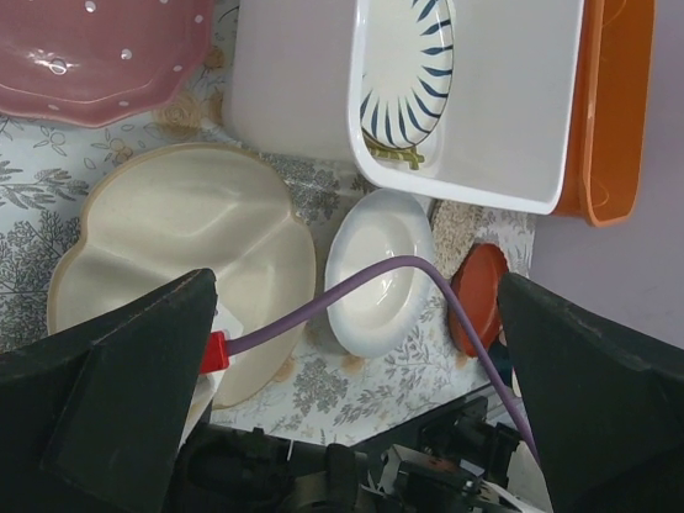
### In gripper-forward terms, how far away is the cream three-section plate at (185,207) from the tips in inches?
6.3 inches.

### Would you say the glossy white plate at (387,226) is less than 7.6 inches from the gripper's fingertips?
No.

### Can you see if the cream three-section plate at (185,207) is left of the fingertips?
Yes.

